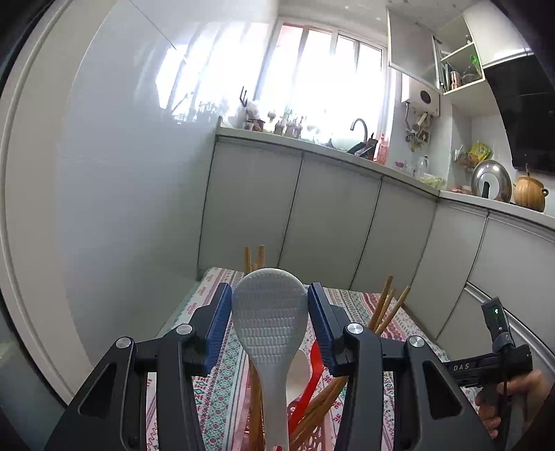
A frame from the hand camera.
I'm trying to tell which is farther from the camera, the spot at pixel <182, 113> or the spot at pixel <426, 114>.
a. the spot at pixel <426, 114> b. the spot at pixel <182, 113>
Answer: a. the spot at pixel <426, 114>
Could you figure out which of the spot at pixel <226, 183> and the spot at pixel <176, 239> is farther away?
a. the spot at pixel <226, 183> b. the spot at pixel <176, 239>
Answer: a. the spot at pixel <226, 183>
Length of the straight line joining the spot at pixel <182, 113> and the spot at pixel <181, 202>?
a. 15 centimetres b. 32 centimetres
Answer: b. 32 centimetres
